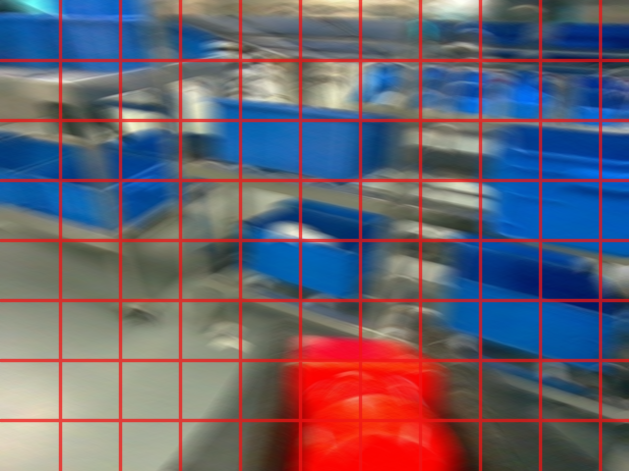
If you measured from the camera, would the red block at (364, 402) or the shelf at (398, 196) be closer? red block
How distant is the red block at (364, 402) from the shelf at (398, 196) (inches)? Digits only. 34.4
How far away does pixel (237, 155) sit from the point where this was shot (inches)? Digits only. 44.7
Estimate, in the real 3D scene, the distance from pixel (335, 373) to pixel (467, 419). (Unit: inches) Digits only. 1.0
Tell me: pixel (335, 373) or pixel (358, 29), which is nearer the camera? pixel (335, 373)
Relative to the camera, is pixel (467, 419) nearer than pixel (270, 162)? yes
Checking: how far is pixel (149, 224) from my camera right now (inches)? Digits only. 57.4
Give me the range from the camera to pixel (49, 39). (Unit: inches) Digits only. 54.9
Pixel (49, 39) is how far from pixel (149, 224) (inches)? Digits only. 28.9
